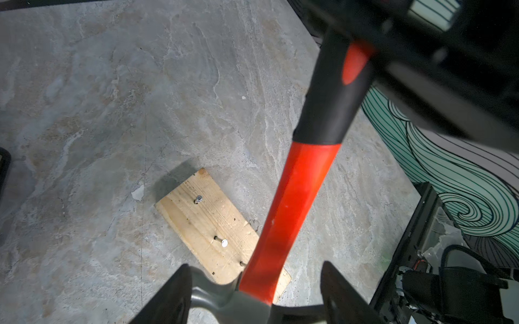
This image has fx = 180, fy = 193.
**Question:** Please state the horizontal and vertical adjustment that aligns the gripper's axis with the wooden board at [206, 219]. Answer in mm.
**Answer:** 66 mm to the left and 83 mm down

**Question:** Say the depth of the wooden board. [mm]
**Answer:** 244 mm

